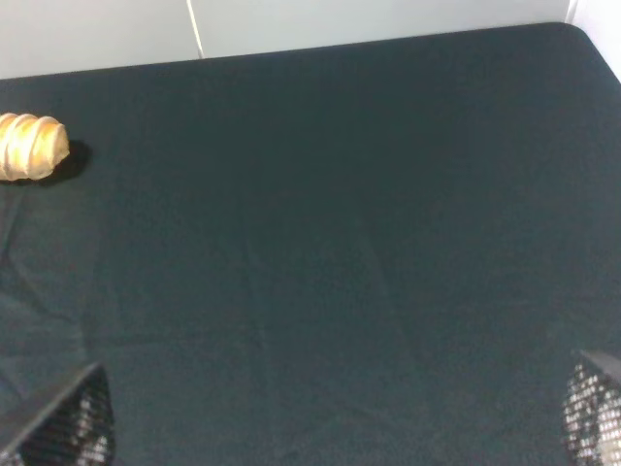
> The spot at (571, 151) and the spot at (297, 351): which of them is farther from the lens?
1. the spot at (571, 151)
2. the spot at (297, 351)
1
> farther from camera: the spot at (179, 115) than the spot at (215, 363)?
1. No
2. Yes
2
> How much distance separates the camera from the spot at (465, 84)?
1. 595 millimetres
2. 163 millimetres
3. 311 millimetres
1
> Depth estimate for the spot at (422, 246), please.
1. 922 millimetres
2. 448 millimetres
3. 1896 millimetres
2
